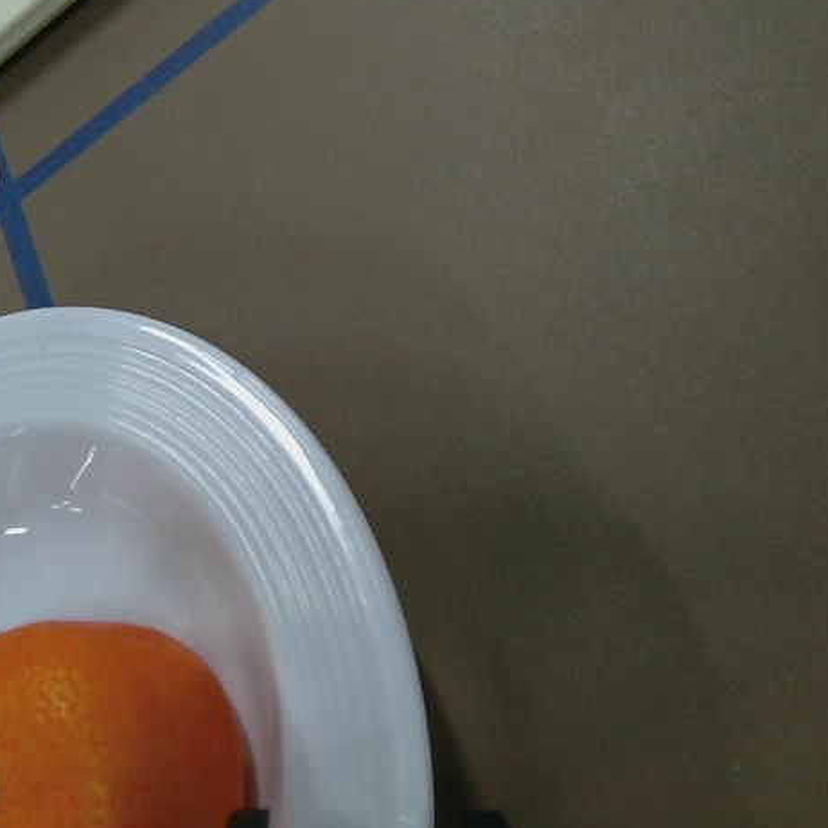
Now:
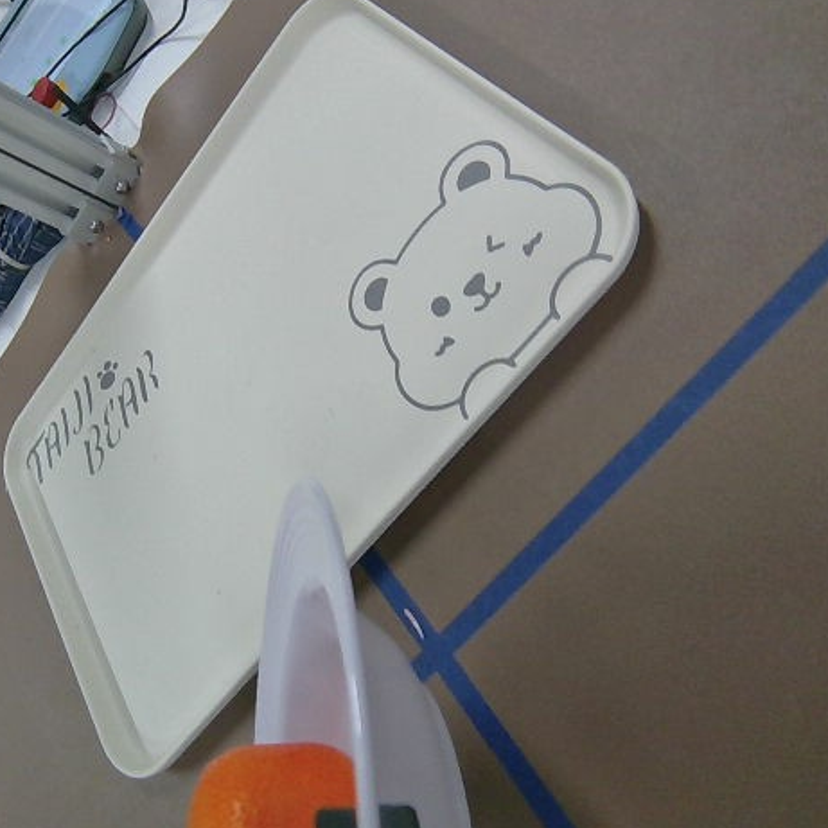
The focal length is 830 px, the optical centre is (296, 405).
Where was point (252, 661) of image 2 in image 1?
out of view
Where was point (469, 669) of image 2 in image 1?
[29, 216]
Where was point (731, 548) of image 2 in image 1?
[317, 84]
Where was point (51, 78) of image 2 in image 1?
out of view
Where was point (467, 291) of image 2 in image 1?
out of view
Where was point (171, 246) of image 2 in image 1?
out of view
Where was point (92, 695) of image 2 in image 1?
out of view
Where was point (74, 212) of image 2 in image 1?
out of view
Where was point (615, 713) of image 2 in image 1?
[151, 253]
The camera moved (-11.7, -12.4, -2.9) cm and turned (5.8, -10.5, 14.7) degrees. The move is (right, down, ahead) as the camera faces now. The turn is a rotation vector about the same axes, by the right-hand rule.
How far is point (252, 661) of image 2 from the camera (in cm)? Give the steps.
Match in image 1: out of view, so can't triangulate
Depth ≈ 39.2 cm
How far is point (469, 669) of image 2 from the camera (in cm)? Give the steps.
Match in image 1: (29, 216)
Lens distortion: small
Without the rotation = (29, 216) rotated by (-5.8, 10.5, -14.7) degrees = (164, 359)
Parallax in y = 359 − 669 = -310 px
Pixels from centre = 359 − 405 = -46 px
Depth = (focal length × move down − pixels from centre × move ahead) / parallax = (830 × (-12.4) − (-46) × (-2.9)) / (-310) = (-10292 − 133.4) / (-310) = -10425.4 / (-310) = 33.6 cm
